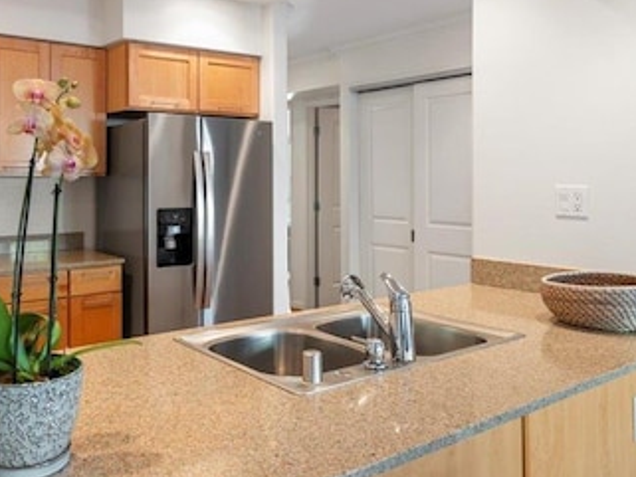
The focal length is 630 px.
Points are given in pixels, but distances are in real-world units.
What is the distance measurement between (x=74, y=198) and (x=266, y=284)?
1.28 m

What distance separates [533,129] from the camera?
2.45 metres

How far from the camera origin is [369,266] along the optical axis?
519 cm

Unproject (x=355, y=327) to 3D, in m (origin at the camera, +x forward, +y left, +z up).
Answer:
(2.00, -0.11, -0.27)

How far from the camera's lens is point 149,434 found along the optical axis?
3.43ft

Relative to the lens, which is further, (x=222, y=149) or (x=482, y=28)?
(x=222, y=149)

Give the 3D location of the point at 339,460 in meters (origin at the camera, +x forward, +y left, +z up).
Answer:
(1.00, -0.03, -0.33)

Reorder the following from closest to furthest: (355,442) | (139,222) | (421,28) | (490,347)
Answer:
1. (355,442)
2. (490,347)
3. (139,222)
4. (421,28)

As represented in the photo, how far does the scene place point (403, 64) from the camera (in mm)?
4649

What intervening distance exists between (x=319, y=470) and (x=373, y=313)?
0.74 meters

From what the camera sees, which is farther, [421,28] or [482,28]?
[421,28]

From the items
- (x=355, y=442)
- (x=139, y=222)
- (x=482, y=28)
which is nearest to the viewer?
(x=355, y=442)

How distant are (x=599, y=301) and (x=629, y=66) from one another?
861 mm

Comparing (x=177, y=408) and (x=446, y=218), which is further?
(x=446, y=218)

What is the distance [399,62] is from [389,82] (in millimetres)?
177

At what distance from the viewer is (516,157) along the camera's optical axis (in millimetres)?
2514

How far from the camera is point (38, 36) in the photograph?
3.22m

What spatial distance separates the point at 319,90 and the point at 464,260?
2.05 metres

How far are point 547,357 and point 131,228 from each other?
7.76 ft

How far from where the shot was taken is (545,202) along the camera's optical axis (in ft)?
8.01

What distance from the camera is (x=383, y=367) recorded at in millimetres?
1512

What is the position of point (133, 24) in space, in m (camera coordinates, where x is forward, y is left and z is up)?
(3.24, 1.01, 1.17)

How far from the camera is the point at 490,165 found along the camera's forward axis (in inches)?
102
